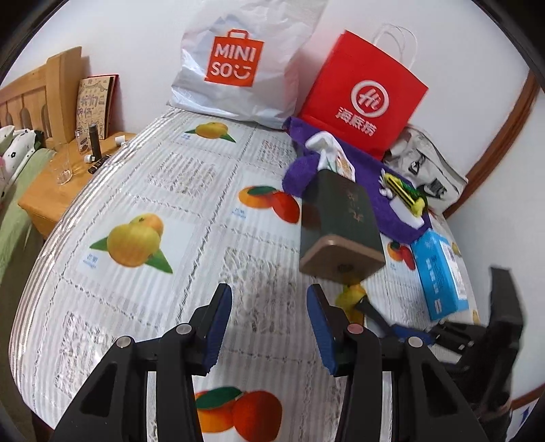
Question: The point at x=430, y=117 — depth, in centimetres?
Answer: 41.7

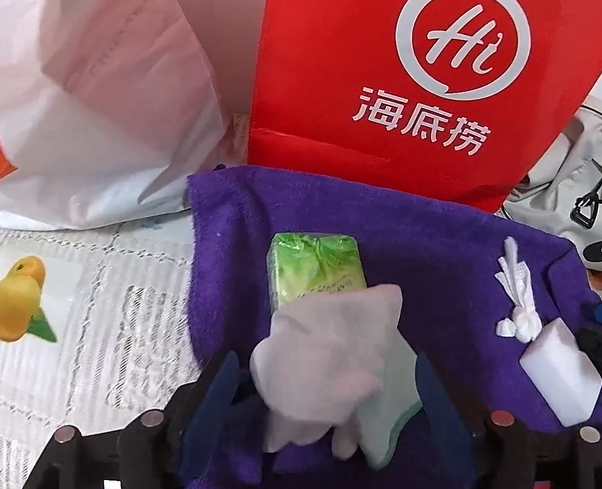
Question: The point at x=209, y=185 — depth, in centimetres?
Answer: 18.6

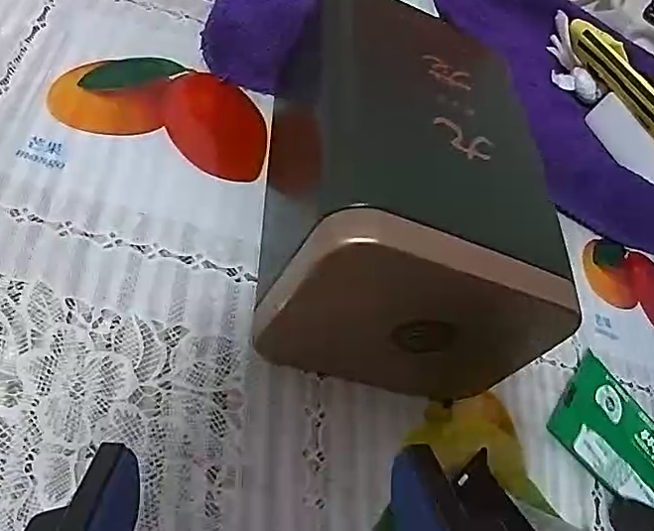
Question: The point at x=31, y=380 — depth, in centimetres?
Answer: 13.9

